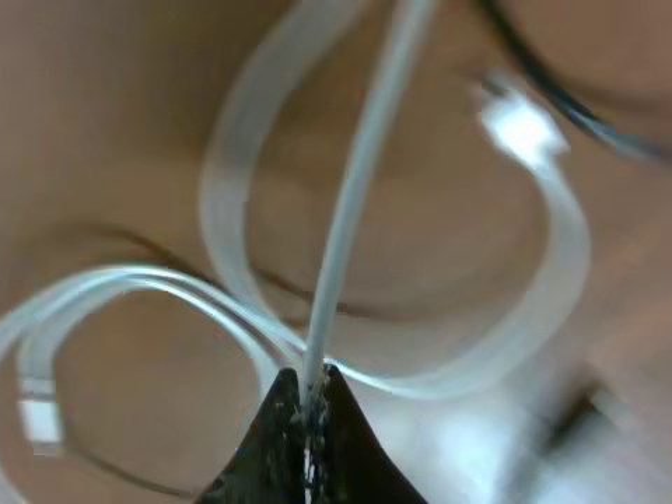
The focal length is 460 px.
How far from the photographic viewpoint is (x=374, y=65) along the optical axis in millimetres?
144

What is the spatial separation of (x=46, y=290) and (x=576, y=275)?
187 mm

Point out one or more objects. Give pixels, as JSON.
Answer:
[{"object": "dark cord", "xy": [562, 98]}]

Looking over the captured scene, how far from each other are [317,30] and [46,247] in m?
0.124

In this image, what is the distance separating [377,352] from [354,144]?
0.233 ft

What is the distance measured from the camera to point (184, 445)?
171 mm

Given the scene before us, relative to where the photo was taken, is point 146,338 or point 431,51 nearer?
point 431,51

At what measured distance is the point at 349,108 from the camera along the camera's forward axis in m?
0.147

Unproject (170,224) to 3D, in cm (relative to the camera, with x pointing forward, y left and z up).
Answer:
(15.7, 5.9, 1.0)

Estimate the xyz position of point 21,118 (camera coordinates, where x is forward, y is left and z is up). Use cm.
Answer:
(15.3, 11.3, 4.8)

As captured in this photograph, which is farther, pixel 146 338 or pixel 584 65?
pixel 146 338

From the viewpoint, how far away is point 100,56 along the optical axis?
14.8cm

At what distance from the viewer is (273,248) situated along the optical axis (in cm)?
15.6

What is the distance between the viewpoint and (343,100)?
147 millimetres

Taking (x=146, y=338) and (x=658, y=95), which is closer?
(x=658, y=95)

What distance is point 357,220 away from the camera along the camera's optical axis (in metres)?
0.153

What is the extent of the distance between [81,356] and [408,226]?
5.19 inches

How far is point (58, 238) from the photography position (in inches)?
6.30
